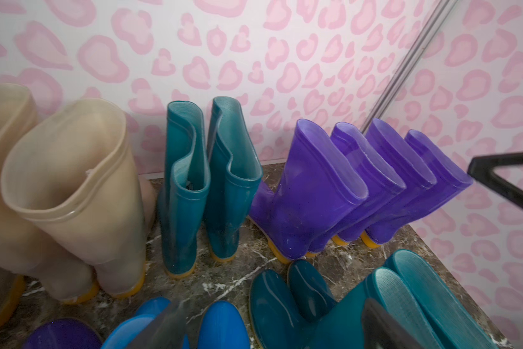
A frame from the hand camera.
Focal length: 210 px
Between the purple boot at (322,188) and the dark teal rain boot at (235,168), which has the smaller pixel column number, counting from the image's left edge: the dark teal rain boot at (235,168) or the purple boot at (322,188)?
the dark teal rain boot
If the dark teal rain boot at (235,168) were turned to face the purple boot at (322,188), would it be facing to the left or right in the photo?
right
